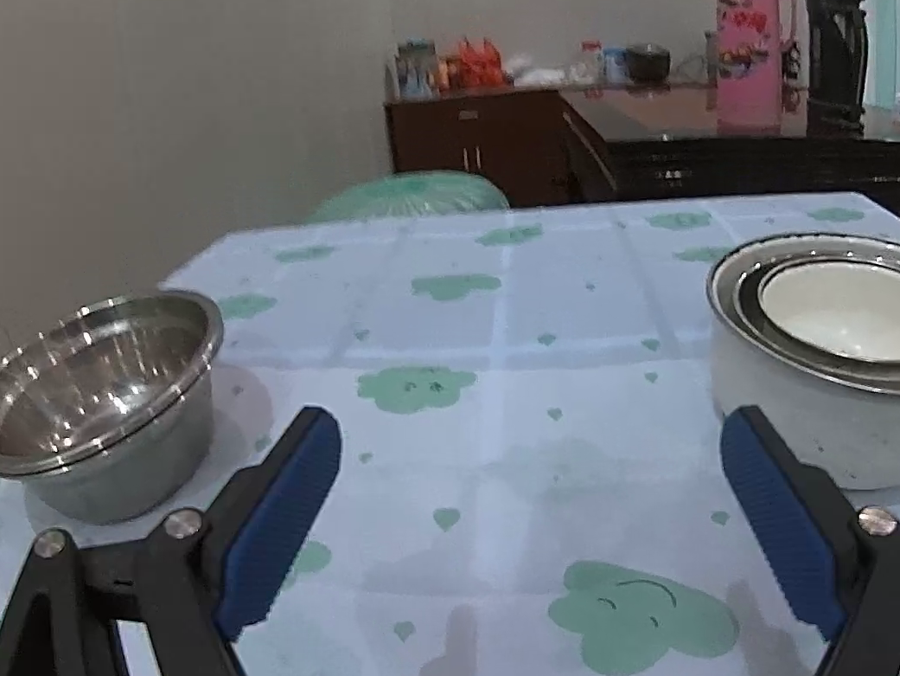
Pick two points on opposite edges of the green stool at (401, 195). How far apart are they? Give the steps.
True size: about 44.7 cm
Edges: (326, 200), (498, 189)
Apparent size = sqrt((498 - 326)^2 + (200 - 189)^2) = 172 px
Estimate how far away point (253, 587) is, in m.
0.064
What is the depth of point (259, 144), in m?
1.198
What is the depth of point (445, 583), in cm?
17.1
